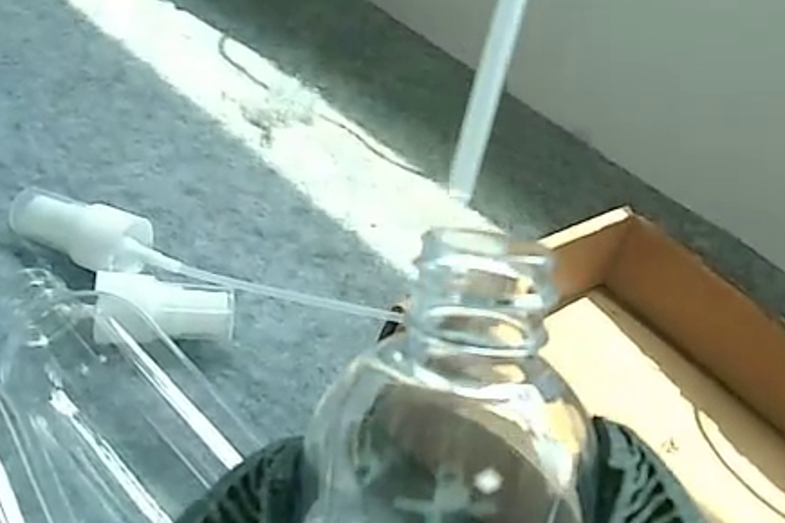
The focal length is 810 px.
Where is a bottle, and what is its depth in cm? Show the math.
Pixel: (452, 442)
Edges: (302, 471), (591, 501)
Apparent size = sqrt((591 - 302)^2 + (501 - 471)^2) = 291 px
Physical size ≈ 4.1 cm
Depth = focal length * physical size / apparent size = 810 * 4.1 / 291 = 11.4 cm
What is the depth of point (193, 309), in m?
0.26
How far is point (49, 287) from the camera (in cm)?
26.1
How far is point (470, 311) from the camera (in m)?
0.11
